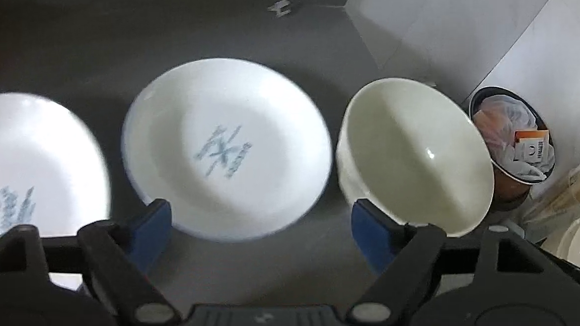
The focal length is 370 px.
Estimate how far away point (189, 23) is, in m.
0.421
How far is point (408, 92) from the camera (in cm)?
33.6
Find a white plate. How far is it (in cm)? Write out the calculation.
Location: (223, 138)
Edge pixels: (149, 85), (305, 212)
Apparent size = √((305 − 149)² + (212 − 85)²) = 201 px
Real size ≈ 17.4 cm
Depth = focal length × real size ÷ apparent size = 370 × 17.4 ÷ 201 = 32.0 cm
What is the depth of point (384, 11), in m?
0.565
